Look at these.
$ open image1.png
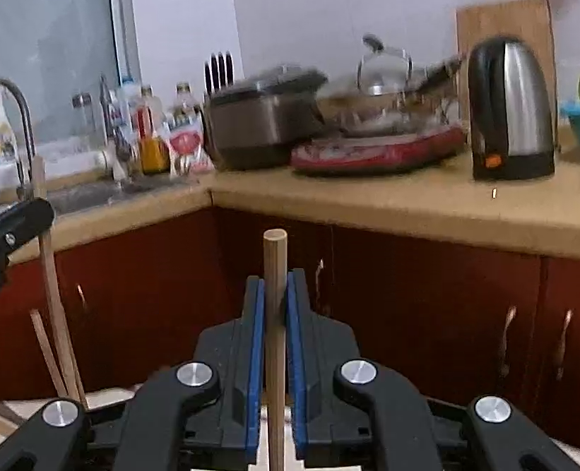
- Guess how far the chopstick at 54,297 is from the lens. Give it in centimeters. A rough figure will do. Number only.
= 23
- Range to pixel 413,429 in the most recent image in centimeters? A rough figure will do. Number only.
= 7
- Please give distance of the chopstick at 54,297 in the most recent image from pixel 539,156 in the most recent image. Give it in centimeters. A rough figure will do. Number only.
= 67
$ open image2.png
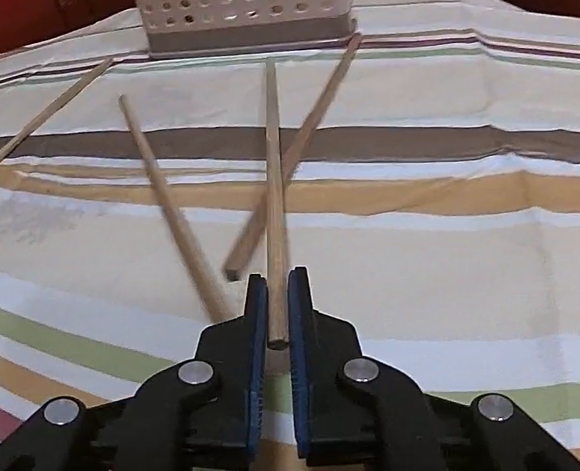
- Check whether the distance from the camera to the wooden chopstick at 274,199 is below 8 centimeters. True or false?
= false
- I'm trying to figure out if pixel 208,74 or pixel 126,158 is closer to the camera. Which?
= pixel 126,158
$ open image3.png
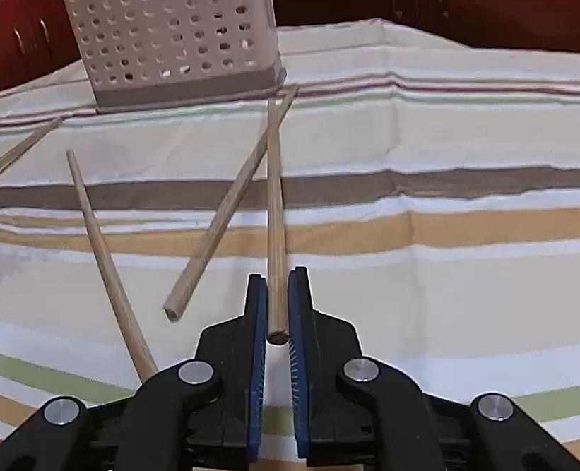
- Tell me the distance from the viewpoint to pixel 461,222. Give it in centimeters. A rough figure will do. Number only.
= 20
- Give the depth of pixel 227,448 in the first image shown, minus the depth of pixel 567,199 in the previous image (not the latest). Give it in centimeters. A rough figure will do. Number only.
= -9
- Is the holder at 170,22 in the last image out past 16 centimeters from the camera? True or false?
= true
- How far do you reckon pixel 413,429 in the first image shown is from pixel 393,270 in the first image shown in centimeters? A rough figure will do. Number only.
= 59
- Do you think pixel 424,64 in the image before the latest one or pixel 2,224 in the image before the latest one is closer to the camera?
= pixel 2,224 in the image before the latest one
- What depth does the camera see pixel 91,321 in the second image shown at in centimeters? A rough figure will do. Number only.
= 16
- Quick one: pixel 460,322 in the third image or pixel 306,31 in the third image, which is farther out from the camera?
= pixel 306,31 in the third image
